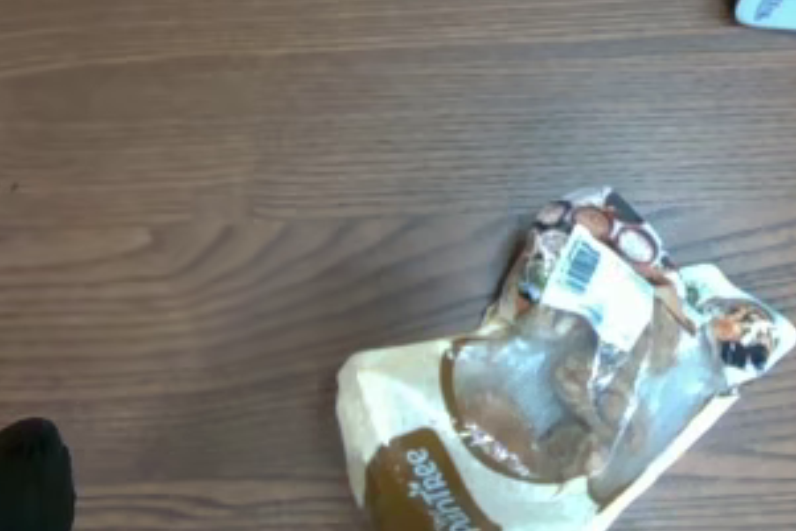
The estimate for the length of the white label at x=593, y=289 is 5.1 cm.
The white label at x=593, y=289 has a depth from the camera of 40.5 cm.
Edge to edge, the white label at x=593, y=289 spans 3.1 cm.
